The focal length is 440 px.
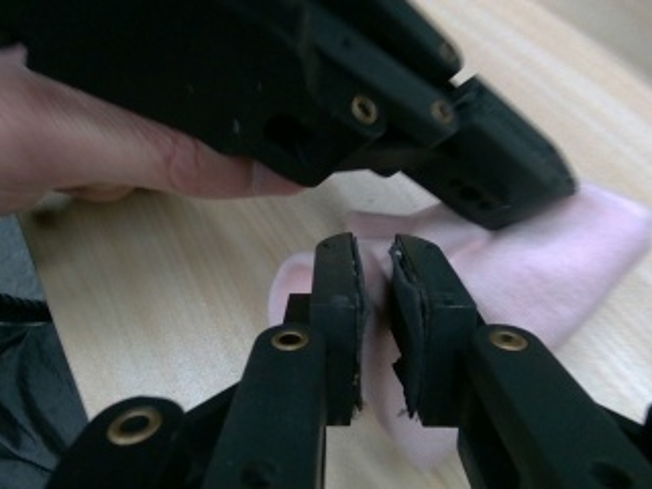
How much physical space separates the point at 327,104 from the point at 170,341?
108 mm

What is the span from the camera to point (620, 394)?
0.12 meters

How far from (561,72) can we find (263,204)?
0.407ft

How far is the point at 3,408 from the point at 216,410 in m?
0.18

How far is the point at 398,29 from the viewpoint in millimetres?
85

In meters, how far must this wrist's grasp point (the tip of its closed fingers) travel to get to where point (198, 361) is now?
0.07

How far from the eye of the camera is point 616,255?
0.11 metres

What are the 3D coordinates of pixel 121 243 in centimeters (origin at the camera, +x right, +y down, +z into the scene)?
(-7.3, 0.0, 16.0)

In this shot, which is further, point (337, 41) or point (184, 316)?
point (184, 316)

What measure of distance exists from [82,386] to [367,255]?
101 mm

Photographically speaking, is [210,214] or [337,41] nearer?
[337,41]

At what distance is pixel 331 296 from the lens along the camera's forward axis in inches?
3.38

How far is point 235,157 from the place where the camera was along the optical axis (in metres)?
0.08

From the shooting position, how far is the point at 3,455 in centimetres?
18.3

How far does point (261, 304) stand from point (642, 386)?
0.371ft

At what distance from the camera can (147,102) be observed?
0.06 metres

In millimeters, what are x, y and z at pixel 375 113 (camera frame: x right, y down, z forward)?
(8, -20, 67)

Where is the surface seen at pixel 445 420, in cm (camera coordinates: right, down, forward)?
(2.3, 3.4, 8.4)

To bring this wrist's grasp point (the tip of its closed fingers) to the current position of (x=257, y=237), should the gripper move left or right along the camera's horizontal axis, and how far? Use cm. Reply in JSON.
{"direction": "left", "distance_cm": 3.5}

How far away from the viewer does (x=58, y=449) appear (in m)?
0.19

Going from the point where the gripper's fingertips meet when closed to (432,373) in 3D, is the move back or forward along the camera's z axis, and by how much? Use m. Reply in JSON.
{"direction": "back", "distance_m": 0.030}

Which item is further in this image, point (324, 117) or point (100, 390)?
point (100, 390)

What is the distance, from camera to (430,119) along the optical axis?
0.239ft

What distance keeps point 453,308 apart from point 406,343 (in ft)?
0.05

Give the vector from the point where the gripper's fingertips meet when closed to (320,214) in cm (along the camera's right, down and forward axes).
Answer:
(-1.3, -1.7, 4.3)

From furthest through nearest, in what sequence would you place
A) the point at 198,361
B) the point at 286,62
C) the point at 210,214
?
the point at 210,214
the point at 198,361
the point at 286,62

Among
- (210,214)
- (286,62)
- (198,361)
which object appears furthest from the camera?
(210,214)
